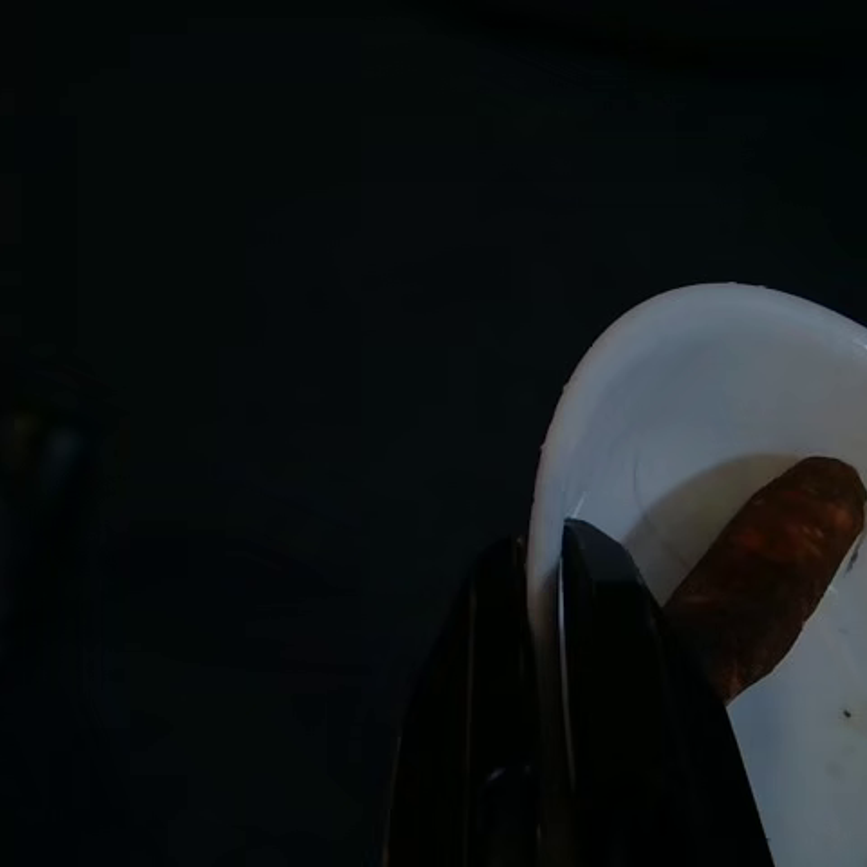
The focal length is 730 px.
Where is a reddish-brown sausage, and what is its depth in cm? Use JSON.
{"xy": [766, 562], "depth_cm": 14.5}
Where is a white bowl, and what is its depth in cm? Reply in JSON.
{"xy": [839, 598], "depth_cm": 17.2}
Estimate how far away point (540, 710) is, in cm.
7.9
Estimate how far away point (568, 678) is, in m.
0.077
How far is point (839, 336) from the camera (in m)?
0.155
